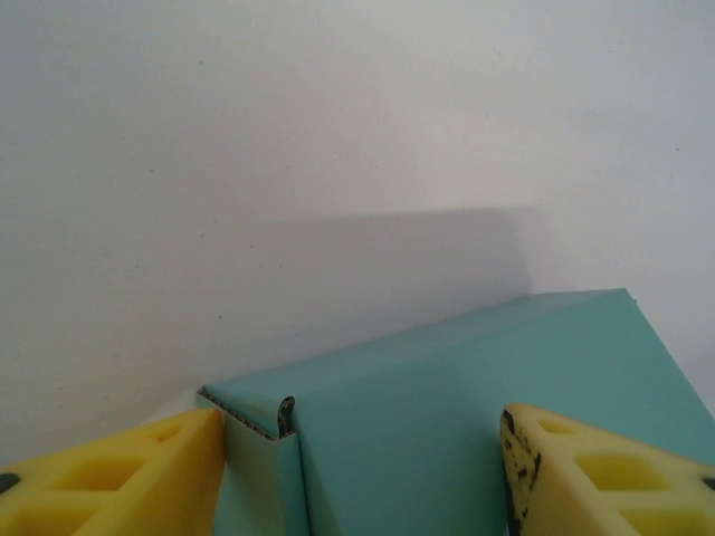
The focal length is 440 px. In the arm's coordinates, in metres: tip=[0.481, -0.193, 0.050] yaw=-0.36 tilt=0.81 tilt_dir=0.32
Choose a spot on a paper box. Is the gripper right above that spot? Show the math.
Paper box: pixel (469, 414)
Spot straight below the gripper: (362, 430)
Offset right in the image ≈ 0.020 m
Offset up in the image ≈ 0.002 m
Image right, in the arm's axes = (cos(yaw), sin(yaw)) = (cos(-0.36), sin(-0.36)) = (0.936, -0.352)
Image up, in the arm's axes = (-sin(yaw), cos(yaw)) = (0.352, 0.936)
Move = offset right × image right + offset up × image up = 0.020 × (0.936, -0.352) + 0.002 × (0.352, 0.936) = (0.019, -0.005) m
Target = tip + move = (0.481, -0.193) + (0.019, -0.005) = (0.500, -0.198) m
Distance to move = √(0.019² + (-0.005)²) = 0.01965 m
Lined up (within 0.02 m)? 0.01965 < 0.02, so yes
